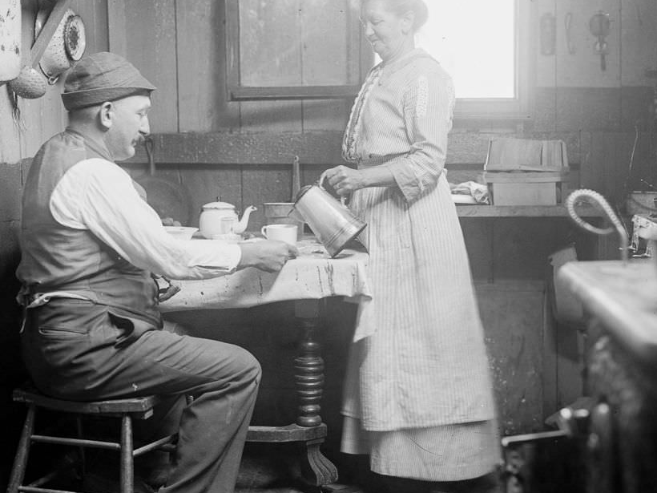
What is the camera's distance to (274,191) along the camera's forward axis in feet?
15.1

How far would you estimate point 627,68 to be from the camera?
14.9 ft

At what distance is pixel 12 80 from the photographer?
138 inches

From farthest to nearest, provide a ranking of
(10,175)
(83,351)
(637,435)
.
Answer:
(10,175) → (83,351) → (637,435)

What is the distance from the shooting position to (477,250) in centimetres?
468

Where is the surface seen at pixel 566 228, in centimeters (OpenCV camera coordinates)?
(113, -9, 459)

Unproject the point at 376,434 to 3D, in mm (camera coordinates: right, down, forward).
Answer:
(193, 750, 3836)

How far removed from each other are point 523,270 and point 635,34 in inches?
47.7

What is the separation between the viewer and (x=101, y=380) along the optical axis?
3148 mm

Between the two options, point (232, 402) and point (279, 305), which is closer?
point (232, 402)

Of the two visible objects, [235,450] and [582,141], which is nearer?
[235,450]

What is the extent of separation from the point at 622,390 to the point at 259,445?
3.08 metres

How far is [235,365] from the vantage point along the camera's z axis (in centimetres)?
326

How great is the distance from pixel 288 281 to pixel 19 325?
3.46 ft

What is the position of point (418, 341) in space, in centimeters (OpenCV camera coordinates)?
(35, 37, 378)

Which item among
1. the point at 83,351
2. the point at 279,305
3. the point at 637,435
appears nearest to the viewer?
the point at 637,435

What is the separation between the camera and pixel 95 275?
10.4ft

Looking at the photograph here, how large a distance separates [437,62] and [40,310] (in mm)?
1789

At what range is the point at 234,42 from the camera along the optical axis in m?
4.48

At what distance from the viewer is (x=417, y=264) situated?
3770 mm

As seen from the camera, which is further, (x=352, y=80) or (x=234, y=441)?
(x=352, y=80)

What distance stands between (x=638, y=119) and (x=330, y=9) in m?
1.52

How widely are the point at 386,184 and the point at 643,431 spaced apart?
7.50ft
